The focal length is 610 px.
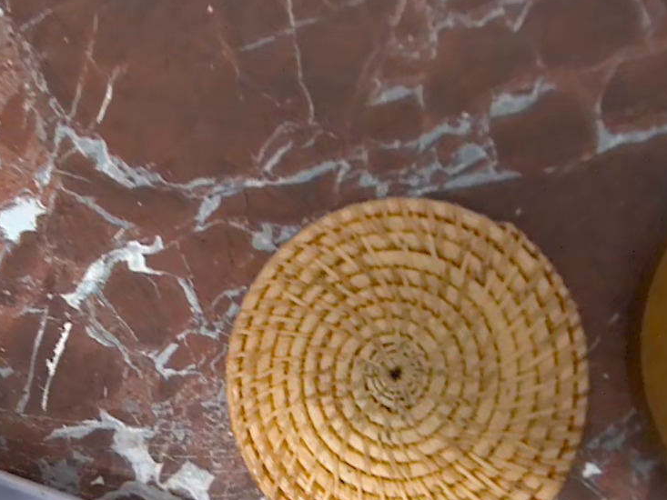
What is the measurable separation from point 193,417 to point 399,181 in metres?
0.100

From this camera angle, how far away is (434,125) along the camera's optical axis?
8.43 inches

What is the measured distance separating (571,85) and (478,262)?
5.7 centimetres

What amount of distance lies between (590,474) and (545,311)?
4.6 centimetres

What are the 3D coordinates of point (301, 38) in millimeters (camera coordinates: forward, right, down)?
(224, -13, -65)

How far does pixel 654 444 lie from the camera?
0.185 m

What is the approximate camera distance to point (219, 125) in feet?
0.725

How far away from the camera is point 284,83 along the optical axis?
22.1cm

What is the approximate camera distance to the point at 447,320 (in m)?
0.197

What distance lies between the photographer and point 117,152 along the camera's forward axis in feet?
0.730

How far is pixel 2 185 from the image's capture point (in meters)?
0.225

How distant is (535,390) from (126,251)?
14.0 cm

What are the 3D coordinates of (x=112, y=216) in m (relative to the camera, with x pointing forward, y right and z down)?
(0.218, -0.081, -0.011)

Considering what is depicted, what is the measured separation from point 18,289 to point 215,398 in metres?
0.087

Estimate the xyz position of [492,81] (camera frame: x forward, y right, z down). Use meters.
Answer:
(0.215, 0.046, -0.046)

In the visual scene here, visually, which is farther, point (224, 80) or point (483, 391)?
point (224, 80)

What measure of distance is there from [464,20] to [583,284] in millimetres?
85

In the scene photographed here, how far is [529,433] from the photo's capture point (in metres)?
0.188

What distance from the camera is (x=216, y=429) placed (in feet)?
0.658

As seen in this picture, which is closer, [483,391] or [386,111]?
[483,391]

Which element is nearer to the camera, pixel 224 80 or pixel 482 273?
pixel 482 273
